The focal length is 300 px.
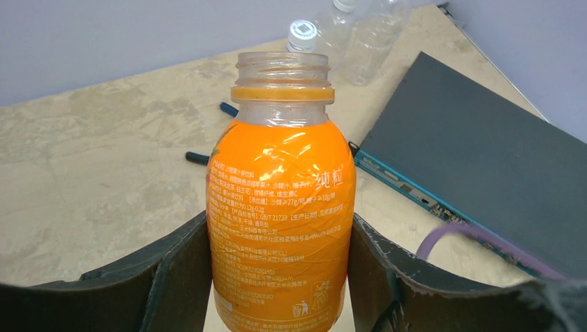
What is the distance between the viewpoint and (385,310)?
7.9cm

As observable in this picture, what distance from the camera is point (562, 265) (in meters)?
0.44

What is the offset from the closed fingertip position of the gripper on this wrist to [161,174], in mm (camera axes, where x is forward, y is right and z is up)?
(298, -196, 14)

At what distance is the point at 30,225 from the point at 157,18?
34.4 centimetres

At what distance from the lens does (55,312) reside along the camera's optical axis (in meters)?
0.05

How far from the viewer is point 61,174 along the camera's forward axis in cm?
42.2

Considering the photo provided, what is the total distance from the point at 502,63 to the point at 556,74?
118 mm

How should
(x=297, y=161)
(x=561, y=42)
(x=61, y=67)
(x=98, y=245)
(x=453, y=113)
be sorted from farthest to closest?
(x=561, y=42)
(x=453, y=113)
(x=61, y=67)
(x=98, y=245)
(x=297, y=161)

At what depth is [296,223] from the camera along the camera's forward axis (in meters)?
0.10

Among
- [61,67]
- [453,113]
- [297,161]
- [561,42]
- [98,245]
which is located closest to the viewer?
[297,161]

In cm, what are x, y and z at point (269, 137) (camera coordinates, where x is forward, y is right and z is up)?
(10.2, -0.9, 1.0)

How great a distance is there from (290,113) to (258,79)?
1.6 centimetres

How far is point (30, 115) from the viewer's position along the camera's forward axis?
0.45 m

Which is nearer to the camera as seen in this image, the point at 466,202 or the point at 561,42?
the point at 466,202

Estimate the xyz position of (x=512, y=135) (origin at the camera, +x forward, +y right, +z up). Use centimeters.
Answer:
(53.5, 39.0, 5.7)

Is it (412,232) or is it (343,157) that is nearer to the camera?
(343,157)

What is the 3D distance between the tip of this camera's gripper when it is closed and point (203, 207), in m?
0.32

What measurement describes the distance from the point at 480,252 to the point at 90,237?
575 millimetres

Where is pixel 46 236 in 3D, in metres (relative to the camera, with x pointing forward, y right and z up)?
(0.384, -0.326, -0.090)

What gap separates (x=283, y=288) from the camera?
0.11 metres

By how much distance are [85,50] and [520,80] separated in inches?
35.05

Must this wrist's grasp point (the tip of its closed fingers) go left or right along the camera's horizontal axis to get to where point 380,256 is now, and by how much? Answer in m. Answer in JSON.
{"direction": "right", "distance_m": 0.032}

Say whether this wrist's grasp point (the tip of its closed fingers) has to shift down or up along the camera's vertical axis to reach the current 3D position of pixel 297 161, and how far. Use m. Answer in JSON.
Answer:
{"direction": "up", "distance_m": 0.026}

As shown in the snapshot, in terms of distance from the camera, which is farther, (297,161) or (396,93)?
(396,93)

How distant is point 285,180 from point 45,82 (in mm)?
547

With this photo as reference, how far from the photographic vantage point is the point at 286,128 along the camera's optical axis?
10.3 centimetres

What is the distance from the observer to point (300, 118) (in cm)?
10.4
